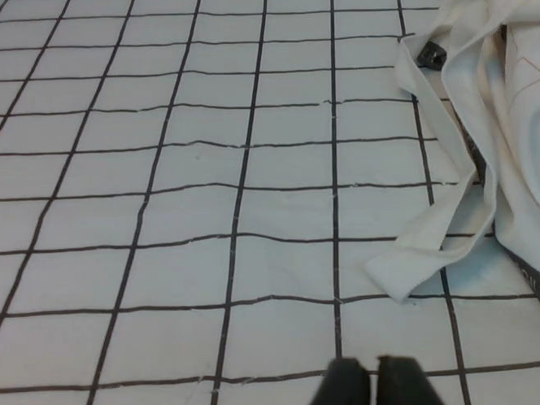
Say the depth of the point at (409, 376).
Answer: approx. 4.1 inches
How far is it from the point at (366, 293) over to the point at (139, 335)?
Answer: approx. 3.9 inches
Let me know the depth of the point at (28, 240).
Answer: approx. 14.6 inches
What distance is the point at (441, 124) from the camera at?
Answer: approx. 15.5 inches
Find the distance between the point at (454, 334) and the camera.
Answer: approx. 11.7 inches
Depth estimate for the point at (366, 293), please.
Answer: approx. 12.5 inches
